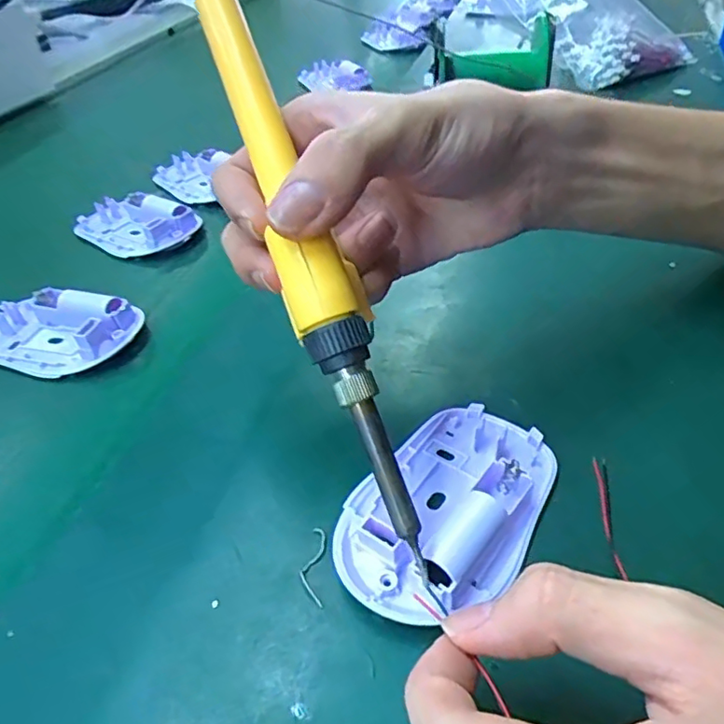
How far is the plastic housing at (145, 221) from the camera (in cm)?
40.2
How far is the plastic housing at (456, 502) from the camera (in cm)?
21.3
